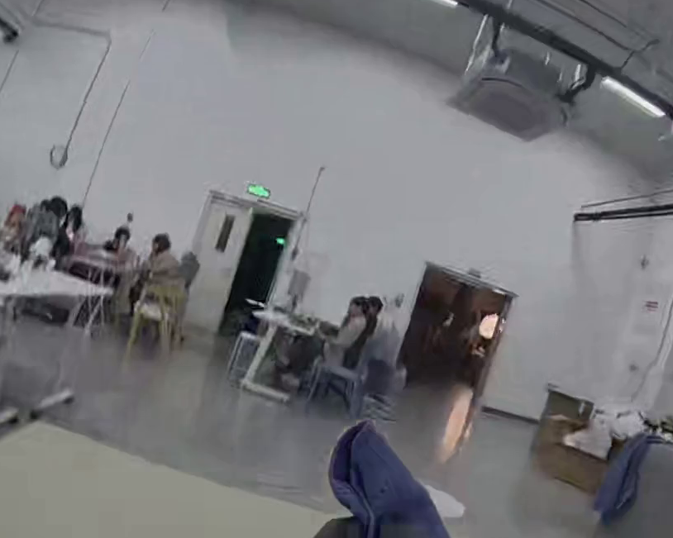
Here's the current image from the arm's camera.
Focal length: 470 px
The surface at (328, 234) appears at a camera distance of 716.2 cm.
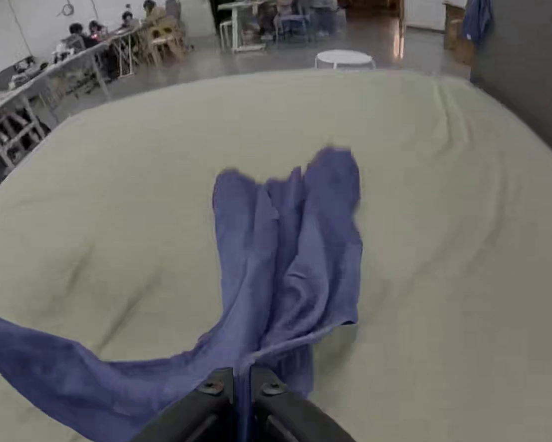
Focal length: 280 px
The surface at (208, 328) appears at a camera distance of 33.3 cm.
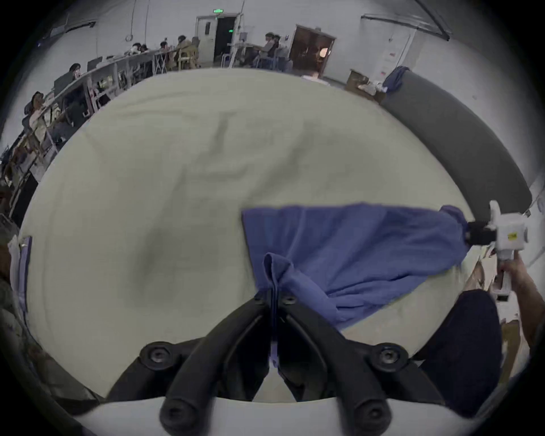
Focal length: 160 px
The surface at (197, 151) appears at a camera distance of 22.2 cm.
